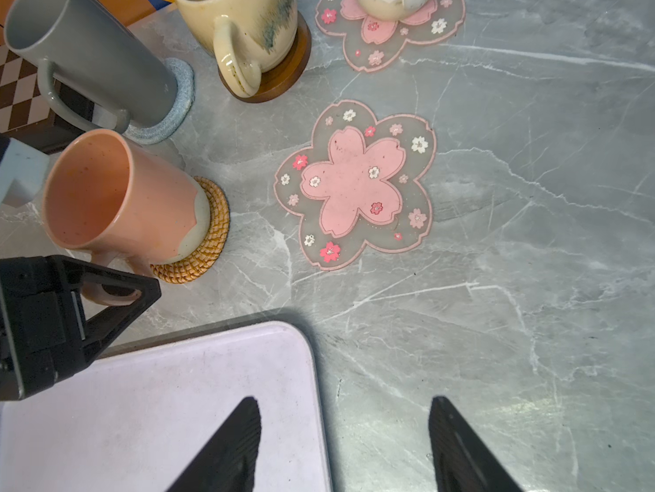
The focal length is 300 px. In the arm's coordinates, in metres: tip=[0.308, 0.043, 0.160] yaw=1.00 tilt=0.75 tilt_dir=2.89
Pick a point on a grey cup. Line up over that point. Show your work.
Grey cup: pixel (61, 30)
Going straight down, the gripper lands at: (398, 360)
Gap right in the picture ≈ -0.256 m
Gap up in the picture ≈ 0.243 m
Picture right, in the arm's axes = (cos(yaw), sin(yaw)) = (cos(1.00), sin(1.00)) = (0.540, 0.841)
Picture up, in the arm's axes = (-sin(yaw), cos(yaw)) = (-0.841, 0.540)
Move = gap right · picture right + gap up · picture up = -0.256 · (0.540, 0.841) + 0.243 · (-0.841, 0.540) = (-0.343, -0.084) m
New position = tip + move = (0.308, 0.043) + (-0.343, -0.084) = (-0.035, -0.041) m
Length of the move = √((-0.343)² + (-0.084)²) = 0.353 m
Lined up to begin with (within 0.02 m)? 0.353 ≥ 0.02, so no
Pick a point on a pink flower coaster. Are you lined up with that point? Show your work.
Pink flower coaster: pixel (346, 183)
Going straight down, the gripper lands at: (398, 360)
Gap right in the picture ≈ -0.043 m
Gap up in the picture ≈ 0.143 m
Picture right, in the arm's axes = (cos(yaw), sin(yaw)) = (cos(1.00), sin(1.00)) = (0.540, 0.841)
Picture up, in the arm's axes = (-sin(yaw), cos(yaw)) = (-0.841, 0.540)
Move = gap right · picture right + gap up · picture up = -0.043 · (0.540, 0.841) + 0.143 · (-0.841, 0.540) = (-0.143, 0.041) m
New position = tip + move = (0.308, 0.043) + (-0.143, 0.041) = (0.165, 0.084) m
Length of the move = √((-0.143)² + 0.041²) = 0.149 m
Lined up (within 0.02 m)? 0.149 ≥ 0.02, so no
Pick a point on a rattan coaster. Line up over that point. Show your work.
Rattan coaster: pixel (181, 271)
Going straight down, the gripper lands at: (398, 360)
Gap right in the picture ≈ -0.214 m
Gap up in the picture ≈ 0.072 m
Picture right, in the arm's axes = (cos(yaw), sin(yaw)) = (cos(1.00), sin(1.00)) = (0.540, 0.841)
Picture up, in the arm's axes = (-sin(yaw), cos(yaw)) = (-0.841, 0.540)
Move = gap right · picture right + gap up · picture up = -0.214 · (0.540, 0.841) + 0.072 · (-0.841, 0.540) = (-0.176, -0.141) m
New position = tip + move = (0.308, 0.043) + (-0.176, -0.141) = (0.132, -0.098) m
Length of the move = √((-0.176)² + (-0.141)²) = 0.226 m
Lined up to begin with (within 0.02 m)? 0.226 ≥ 0.02, so no
